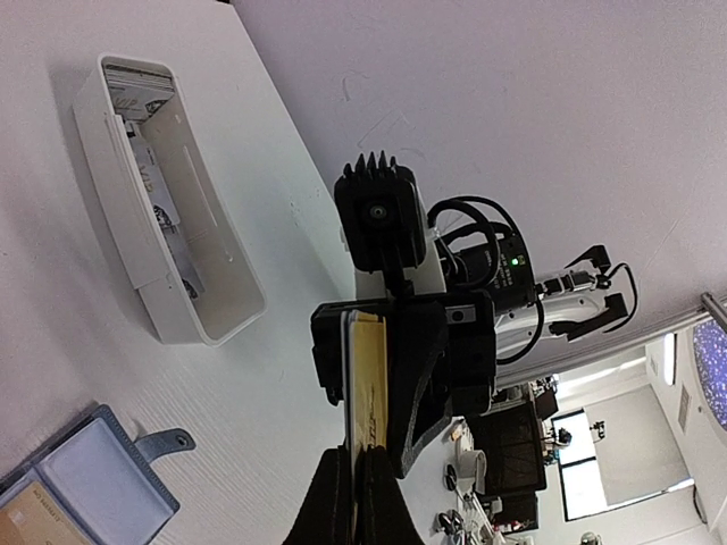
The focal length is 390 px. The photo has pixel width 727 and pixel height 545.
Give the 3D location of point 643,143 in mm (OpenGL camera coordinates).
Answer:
(561, 236, -577)

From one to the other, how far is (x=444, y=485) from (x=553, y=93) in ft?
2.740

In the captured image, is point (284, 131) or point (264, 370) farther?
point (284, 131)

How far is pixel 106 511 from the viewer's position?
0.624ft

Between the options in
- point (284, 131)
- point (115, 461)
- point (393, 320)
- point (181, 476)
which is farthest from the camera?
point (284, 131)

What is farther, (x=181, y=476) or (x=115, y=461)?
(x=181, y=476)

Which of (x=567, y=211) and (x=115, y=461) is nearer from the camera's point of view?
(x=115, y=461)

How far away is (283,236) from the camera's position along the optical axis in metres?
0.542

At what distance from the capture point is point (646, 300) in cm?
71.0

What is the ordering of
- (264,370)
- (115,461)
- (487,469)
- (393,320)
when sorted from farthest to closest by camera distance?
1. (487,469)
2. (264,370)
3. (115,461)
4. (393,320)

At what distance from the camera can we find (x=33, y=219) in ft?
0.731

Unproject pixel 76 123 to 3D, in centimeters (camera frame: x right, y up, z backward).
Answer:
(-24.9, 12.9, -27.2)

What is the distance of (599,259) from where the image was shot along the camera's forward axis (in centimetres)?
41.6

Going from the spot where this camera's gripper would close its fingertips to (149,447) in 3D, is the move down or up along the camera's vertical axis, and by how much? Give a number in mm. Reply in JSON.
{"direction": "down", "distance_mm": 89}

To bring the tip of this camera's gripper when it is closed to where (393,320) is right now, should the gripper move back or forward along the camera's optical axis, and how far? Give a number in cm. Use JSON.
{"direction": "forward", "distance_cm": 9.4}

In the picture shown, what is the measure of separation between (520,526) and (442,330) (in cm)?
508.8

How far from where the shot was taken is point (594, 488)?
3.682 m

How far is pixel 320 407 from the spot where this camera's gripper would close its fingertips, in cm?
41.7

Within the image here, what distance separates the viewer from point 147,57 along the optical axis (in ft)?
1.239

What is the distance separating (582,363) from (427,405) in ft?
2.665

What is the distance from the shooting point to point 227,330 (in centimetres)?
30.2

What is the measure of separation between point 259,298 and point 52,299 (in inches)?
7.30

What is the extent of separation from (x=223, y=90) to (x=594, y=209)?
70.4 cm

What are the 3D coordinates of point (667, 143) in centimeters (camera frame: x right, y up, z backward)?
(61.7, 24.0, -56.1)

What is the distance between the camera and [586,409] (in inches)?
181.34

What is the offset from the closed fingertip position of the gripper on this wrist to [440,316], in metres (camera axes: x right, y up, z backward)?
(0.043, 0.028, -0.092)
